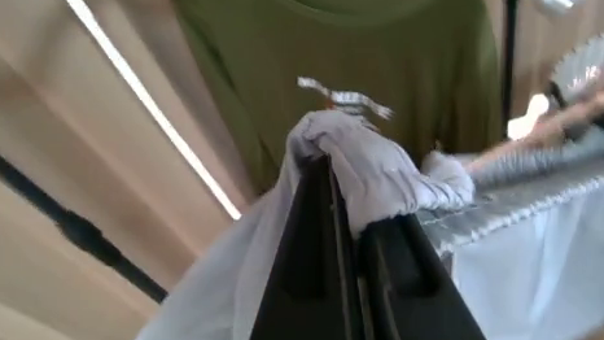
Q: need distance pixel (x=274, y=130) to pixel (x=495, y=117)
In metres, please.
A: 0.358 metres
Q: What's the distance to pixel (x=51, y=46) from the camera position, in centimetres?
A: 56.7 centimetres
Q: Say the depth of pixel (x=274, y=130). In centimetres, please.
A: 72.9 centimetres
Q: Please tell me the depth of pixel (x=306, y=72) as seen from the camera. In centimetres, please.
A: 58.5 centimetres
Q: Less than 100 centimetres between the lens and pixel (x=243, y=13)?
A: Yes
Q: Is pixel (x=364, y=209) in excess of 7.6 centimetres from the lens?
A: Yes
